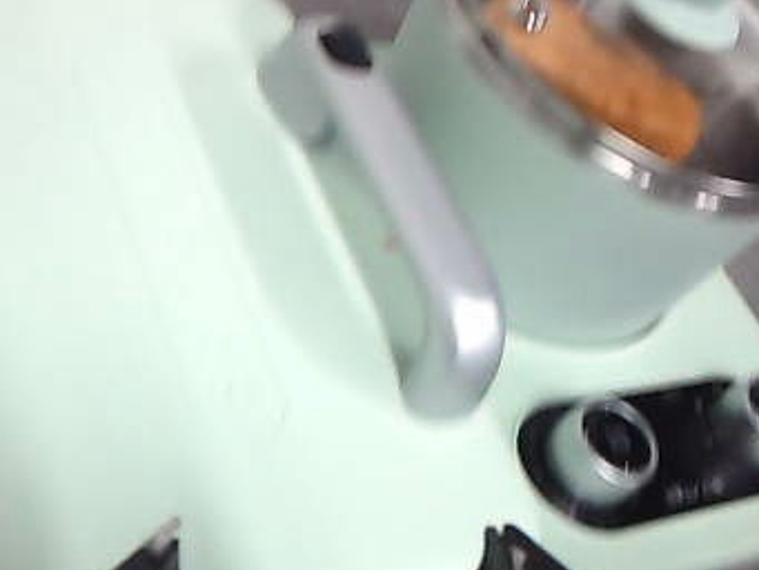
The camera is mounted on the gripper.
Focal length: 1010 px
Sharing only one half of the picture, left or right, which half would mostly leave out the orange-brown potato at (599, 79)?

left

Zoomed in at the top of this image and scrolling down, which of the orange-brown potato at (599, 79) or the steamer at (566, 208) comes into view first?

the orange-brown potato

